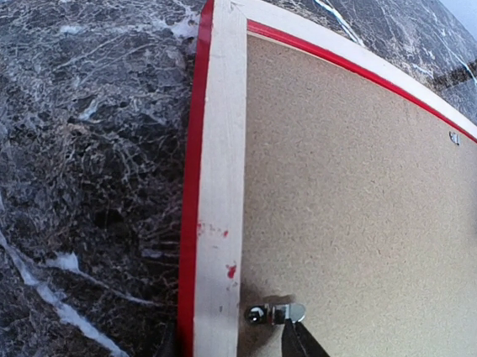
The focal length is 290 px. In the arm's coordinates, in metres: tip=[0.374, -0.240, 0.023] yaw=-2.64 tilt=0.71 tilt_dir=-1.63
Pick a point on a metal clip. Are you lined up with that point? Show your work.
Metal clip: pixel (268, 313)
Where the gripper would land if lowered straight down: (230, 337)
Gap right in the picture: about 0.014 m
Gap up in the picture: about 0.007 m
Picture right, in the arm's axes = (cos(yaw), sin(yaw)) = (cos(-2.64), sin(-2.64)) = (-0.877, -0.481)
Picture up, in the arm's axes = (-sin(yaw), cos(yaw)) = (0.481, -0.877)
Move = gap right * picture right + gap up * picture up = 0.014 * (-0.877, -0.481) + 0.007 * (0.481, -0.877) = (-0.009, -0.013) m
New position = tip + move = (0.374, -0.240) + (-0.009, -0.013) = (0.365, -0.253) m
Length of the move = sqrt((-0.009)^2 + (-0.013)^2) = 0.016 m
Lined up (within 0.02 m)? 0.016 < 0.02, so yes
